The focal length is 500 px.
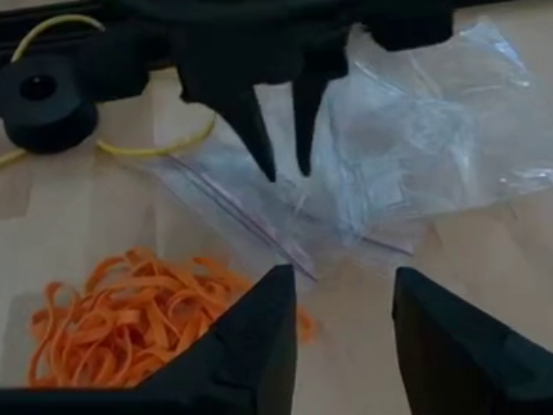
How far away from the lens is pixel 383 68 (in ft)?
1.32

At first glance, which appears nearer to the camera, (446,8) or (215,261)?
(446,8)

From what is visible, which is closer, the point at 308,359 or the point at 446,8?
the point at 446,8

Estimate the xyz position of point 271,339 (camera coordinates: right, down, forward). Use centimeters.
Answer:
(-0.1, 1.9, 7.1)

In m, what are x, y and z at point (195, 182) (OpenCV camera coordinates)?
(-0.055, -0.017, 0.343)

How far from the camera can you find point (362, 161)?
340 mm

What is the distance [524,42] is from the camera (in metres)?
0.42

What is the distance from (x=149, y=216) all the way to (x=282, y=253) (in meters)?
0.09

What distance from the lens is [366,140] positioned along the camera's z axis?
0.35 meters

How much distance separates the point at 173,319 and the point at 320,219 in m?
0.11

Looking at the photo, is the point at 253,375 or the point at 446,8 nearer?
the point at 253,375

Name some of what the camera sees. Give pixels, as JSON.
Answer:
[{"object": "flat clear zip bag", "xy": [441, 133]}]

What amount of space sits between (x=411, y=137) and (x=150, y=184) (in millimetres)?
185

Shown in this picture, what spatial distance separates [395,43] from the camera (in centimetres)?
23.0

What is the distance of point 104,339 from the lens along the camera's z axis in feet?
0.84

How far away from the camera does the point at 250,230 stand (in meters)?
0.32

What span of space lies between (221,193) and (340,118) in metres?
0.11

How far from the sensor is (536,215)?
0.31 m
